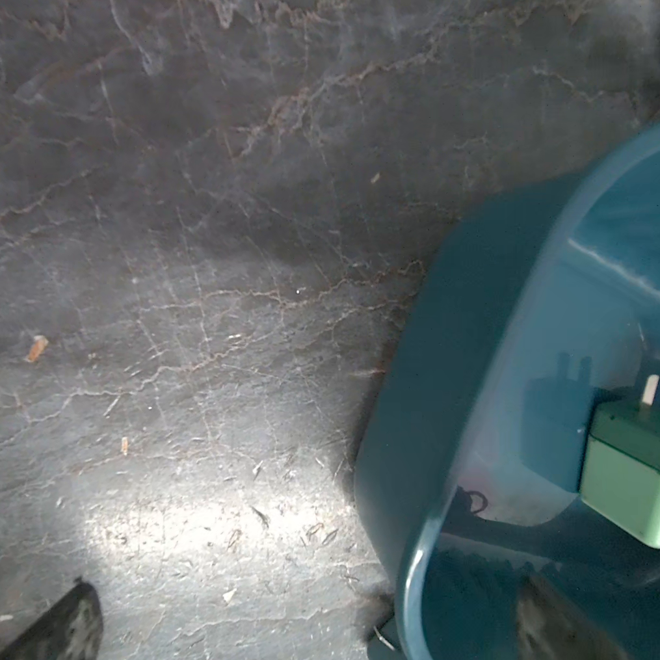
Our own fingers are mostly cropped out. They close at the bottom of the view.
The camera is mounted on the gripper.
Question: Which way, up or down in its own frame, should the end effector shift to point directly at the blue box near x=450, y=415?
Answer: up

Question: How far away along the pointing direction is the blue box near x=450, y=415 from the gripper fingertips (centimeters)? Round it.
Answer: 3cm

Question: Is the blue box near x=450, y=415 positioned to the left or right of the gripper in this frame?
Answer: right

